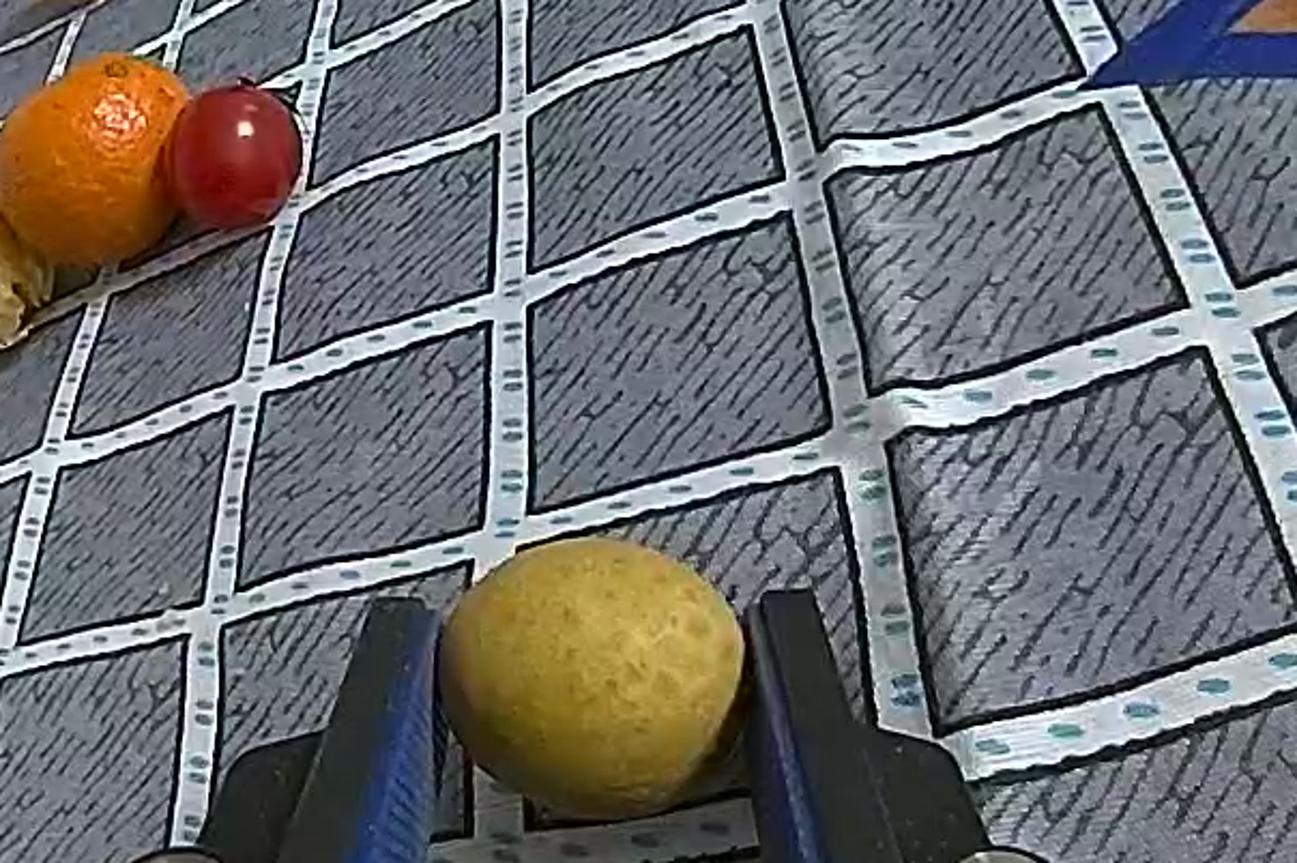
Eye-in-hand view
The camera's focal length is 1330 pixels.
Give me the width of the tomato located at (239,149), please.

22 mm

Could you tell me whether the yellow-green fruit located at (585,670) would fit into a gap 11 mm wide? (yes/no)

No

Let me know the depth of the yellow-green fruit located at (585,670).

105 mm

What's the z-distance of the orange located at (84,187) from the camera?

212 mm

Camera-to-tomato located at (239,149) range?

208 mm

